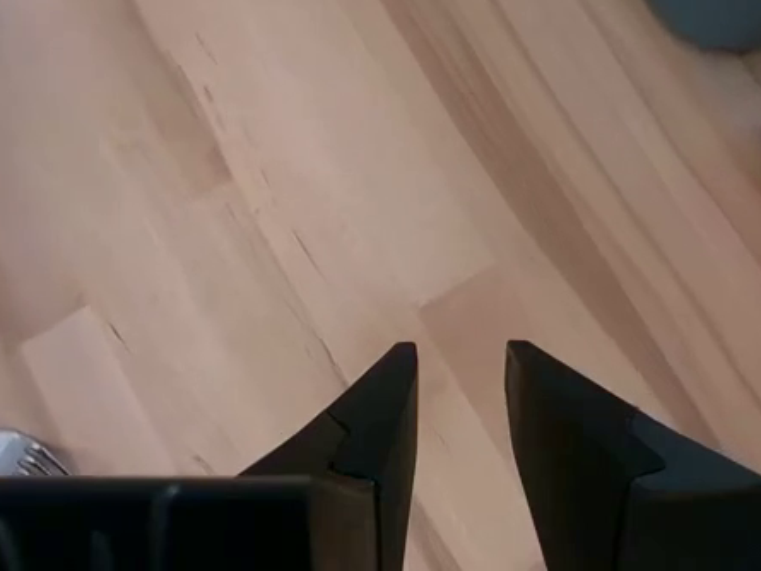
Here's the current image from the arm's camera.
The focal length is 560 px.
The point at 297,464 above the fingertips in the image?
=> no
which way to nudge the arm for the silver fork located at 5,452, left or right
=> left
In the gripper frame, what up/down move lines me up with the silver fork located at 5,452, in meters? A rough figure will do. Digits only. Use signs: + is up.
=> -0.12
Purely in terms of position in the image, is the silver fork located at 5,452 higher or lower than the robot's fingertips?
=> lower
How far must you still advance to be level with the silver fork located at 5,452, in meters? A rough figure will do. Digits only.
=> 0.12
